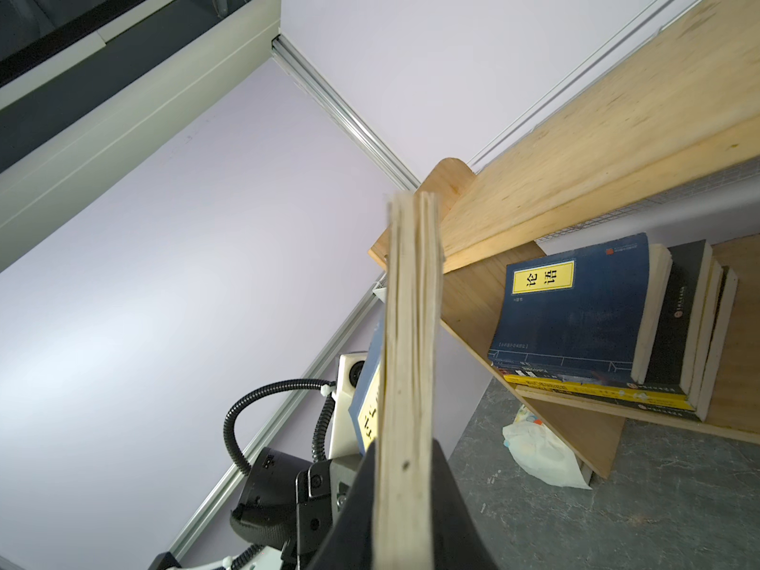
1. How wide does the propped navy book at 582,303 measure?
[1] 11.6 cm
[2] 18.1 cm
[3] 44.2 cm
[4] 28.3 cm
[2] 18.1 cm
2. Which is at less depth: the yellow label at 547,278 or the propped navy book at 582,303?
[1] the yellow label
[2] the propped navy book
[2] the propped navy book
